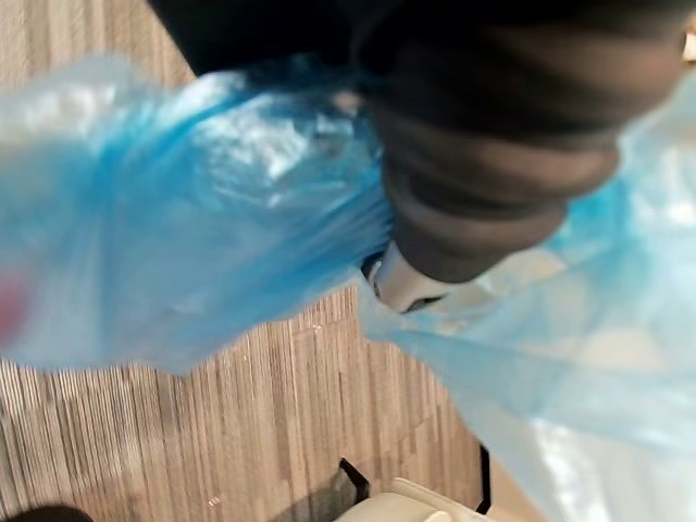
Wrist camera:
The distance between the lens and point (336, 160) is 7.7 centimetres.
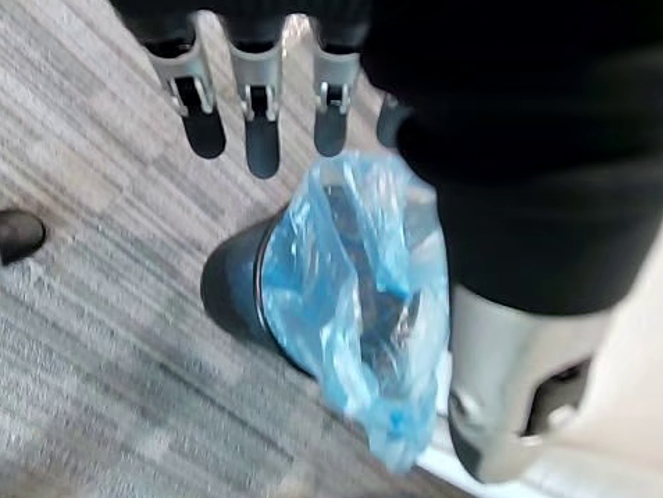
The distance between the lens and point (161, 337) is 57.2 centimetres.
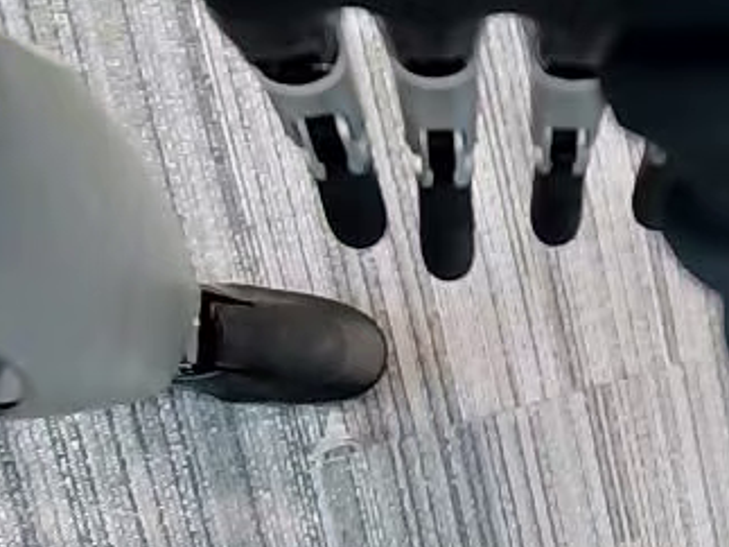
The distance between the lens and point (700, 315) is 50.6 centimetres.
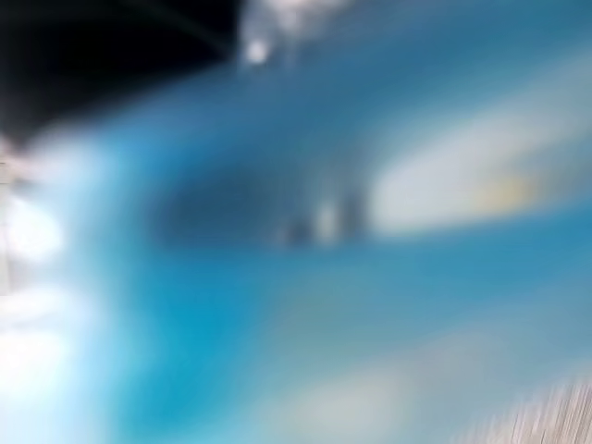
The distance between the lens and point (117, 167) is 5.1 centimetres.
